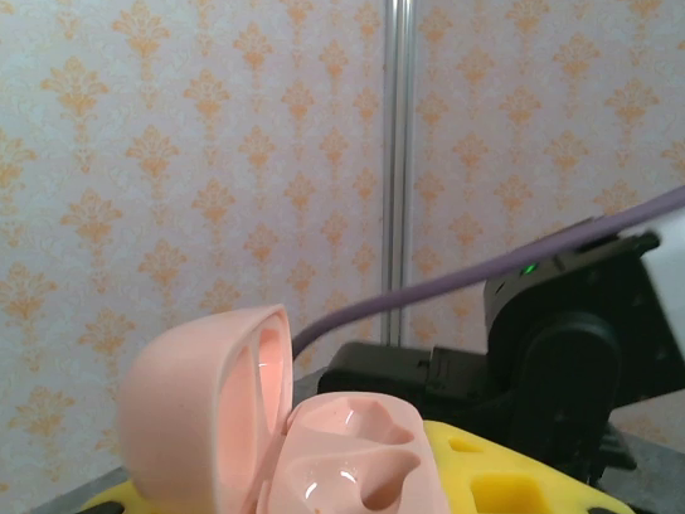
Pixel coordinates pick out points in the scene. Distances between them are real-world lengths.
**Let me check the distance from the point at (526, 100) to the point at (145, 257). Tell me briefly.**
That's roughly 540 mm.

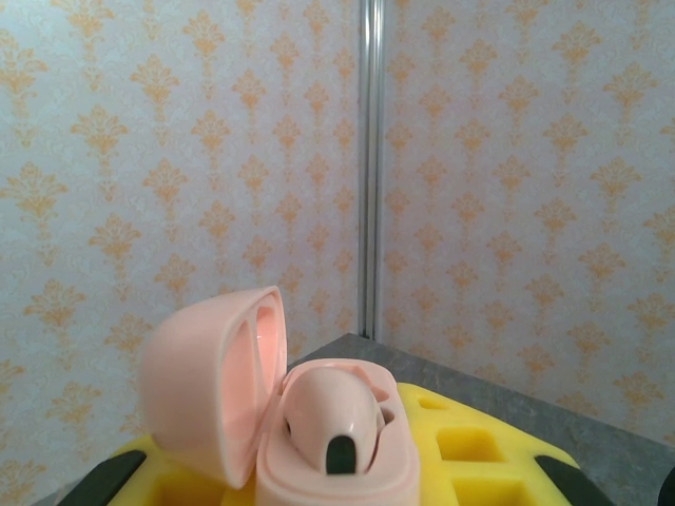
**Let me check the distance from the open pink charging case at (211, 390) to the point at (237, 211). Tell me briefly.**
That's roughly 578 mm.

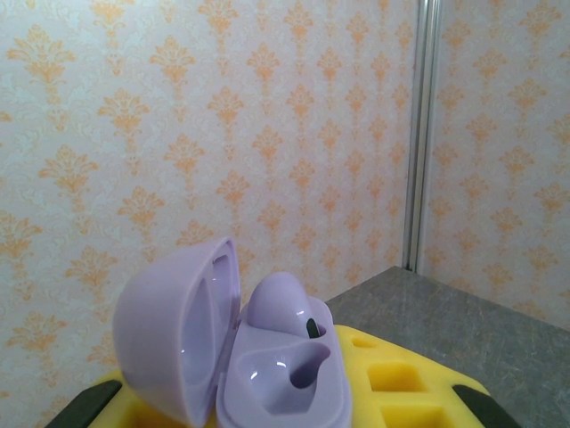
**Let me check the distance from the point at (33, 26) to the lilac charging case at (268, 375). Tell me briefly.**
That's roughly 446 mm.

